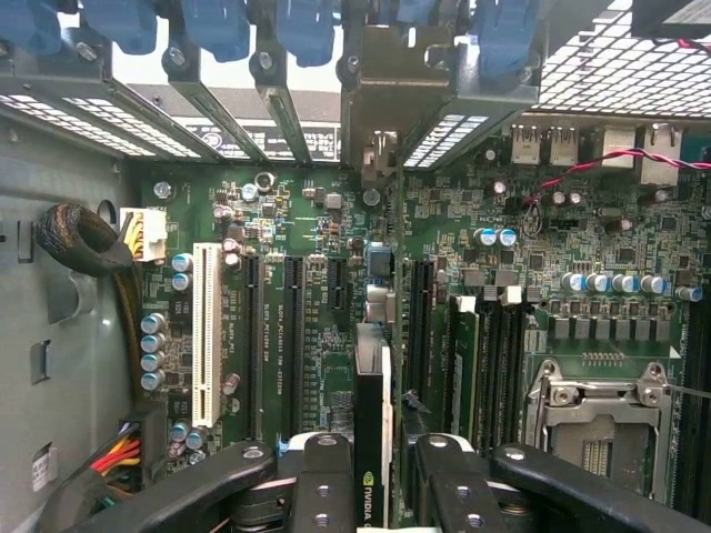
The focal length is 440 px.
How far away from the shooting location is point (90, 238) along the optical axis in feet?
0.527

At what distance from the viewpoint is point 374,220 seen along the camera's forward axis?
213 mm

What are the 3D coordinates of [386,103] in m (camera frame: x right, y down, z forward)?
(0.008, -0.043, 0.113)

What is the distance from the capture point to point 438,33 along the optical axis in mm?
97

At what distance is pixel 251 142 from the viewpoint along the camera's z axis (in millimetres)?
171

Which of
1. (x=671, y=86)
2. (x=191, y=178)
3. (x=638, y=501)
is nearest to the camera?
(x=638, y=501)

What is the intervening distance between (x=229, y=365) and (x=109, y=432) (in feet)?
0.195

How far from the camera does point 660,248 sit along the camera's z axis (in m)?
0.218

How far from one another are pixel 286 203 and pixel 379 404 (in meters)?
0.122

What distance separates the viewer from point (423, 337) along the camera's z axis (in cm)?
21.5

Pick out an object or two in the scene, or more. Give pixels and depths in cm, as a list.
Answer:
- gpu [371,428]: 12.0 cm
- processor socket [594,416]: 21.8 cm
- motherboard [533,278]: 21.7 cm

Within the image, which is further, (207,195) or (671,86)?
(207,195)

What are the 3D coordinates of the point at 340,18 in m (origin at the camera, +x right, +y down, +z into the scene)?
(-0.003, -0.055, 0.093)

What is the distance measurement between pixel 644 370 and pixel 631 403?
0.019 metres

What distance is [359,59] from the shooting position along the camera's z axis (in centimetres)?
9.8

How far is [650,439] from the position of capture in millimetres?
223

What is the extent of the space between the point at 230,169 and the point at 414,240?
0.313 feet

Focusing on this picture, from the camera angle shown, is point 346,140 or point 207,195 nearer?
point 346,140
